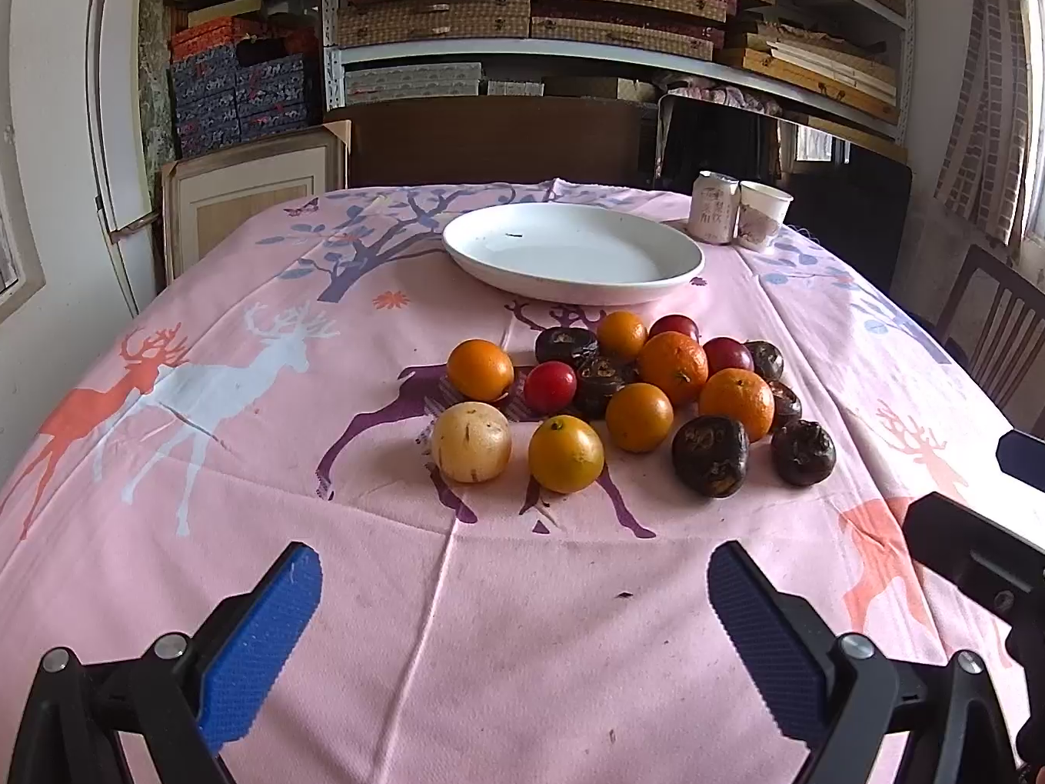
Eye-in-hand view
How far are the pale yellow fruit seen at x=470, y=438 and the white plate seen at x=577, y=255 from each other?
31.7 cm
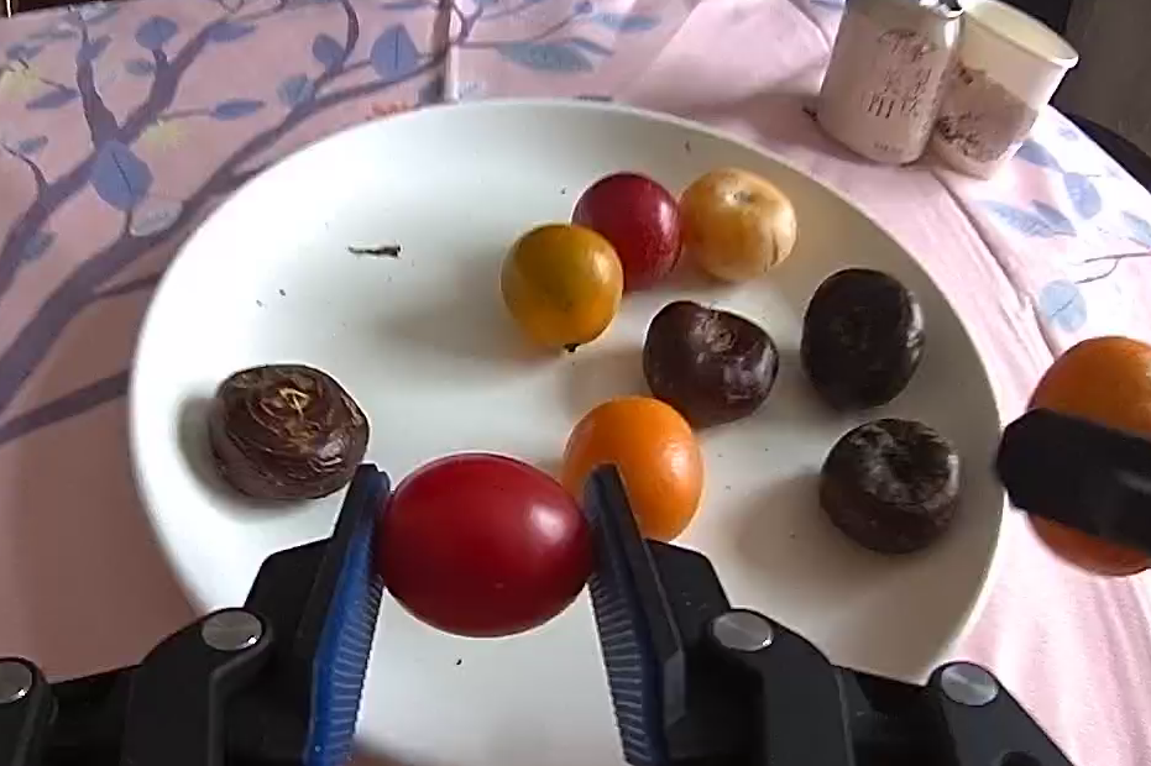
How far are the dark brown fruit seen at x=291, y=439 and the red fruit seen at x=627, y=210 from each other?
12.9 cm
